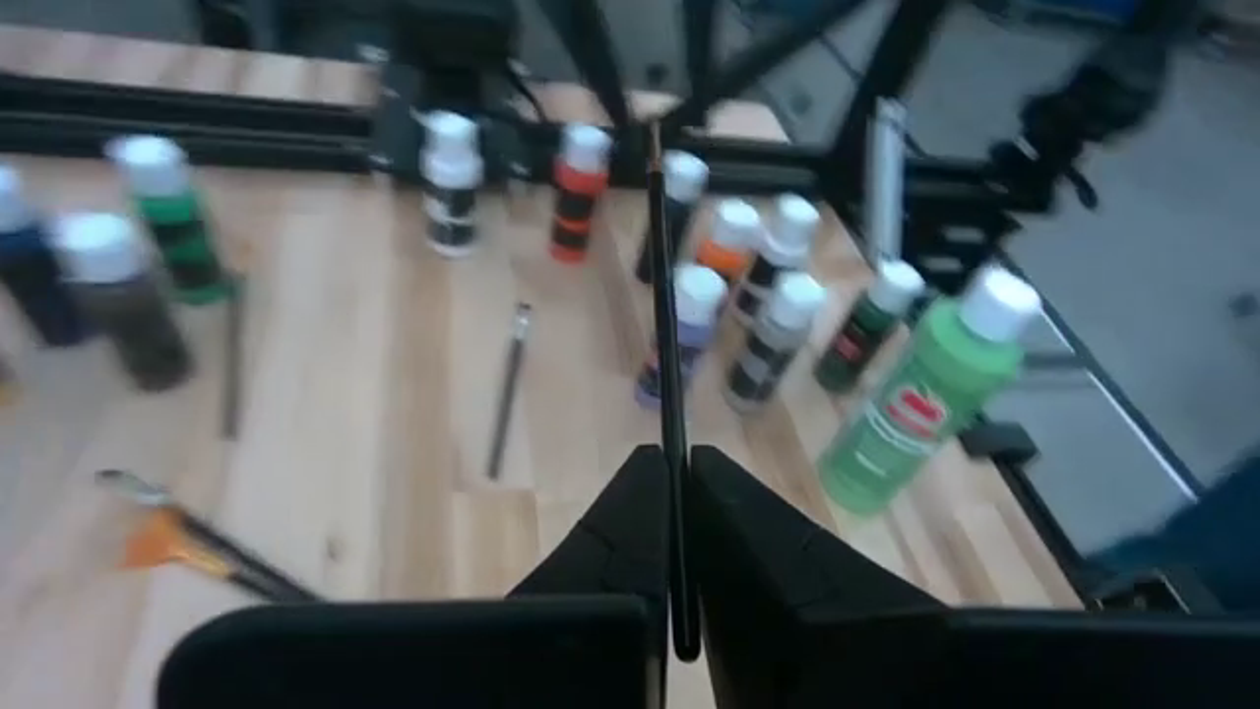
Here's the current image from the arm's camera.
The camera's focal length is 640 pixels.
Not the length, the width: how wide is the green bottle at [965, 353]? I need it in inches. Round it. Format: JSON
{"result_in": 2}
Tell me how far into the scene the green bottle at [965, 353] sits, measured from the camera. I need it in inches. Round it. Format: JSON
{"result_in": 12}
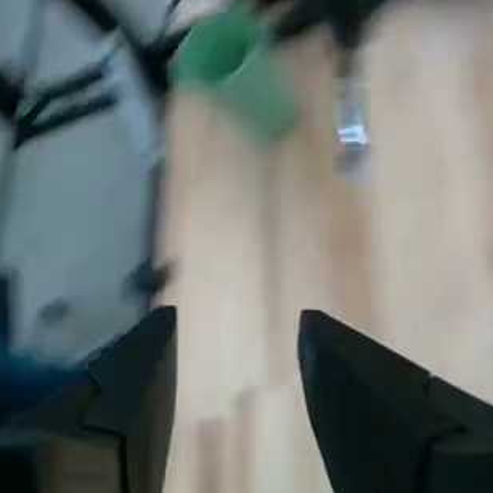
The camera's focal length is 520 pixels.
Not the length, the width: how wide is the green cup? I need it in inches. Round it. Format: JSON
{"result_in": 3}
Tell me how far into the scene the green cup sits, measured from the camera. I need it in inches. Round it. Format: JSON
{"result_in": 18}
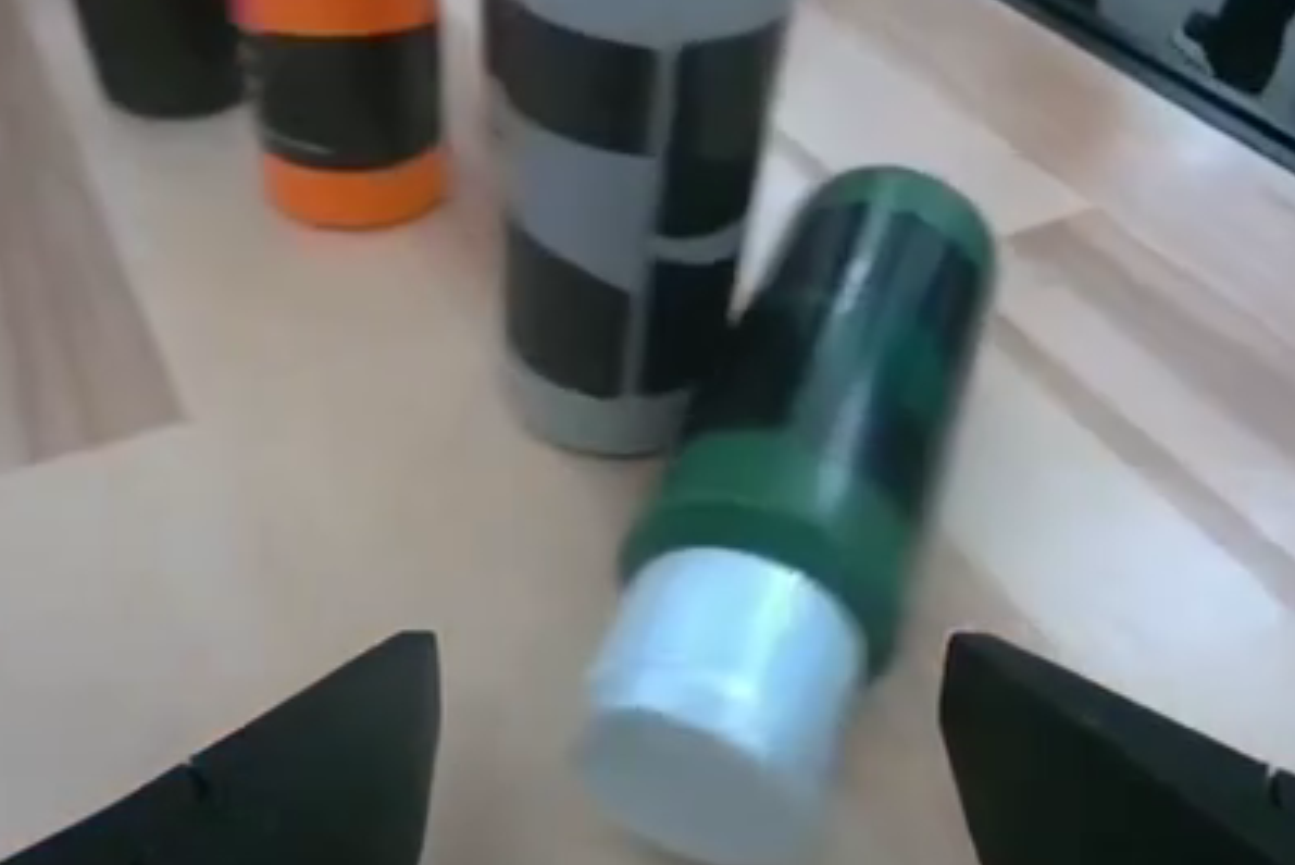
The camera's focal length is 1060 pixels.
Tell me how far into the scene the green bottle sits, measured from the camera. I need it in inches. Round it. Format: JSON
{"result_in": 4}
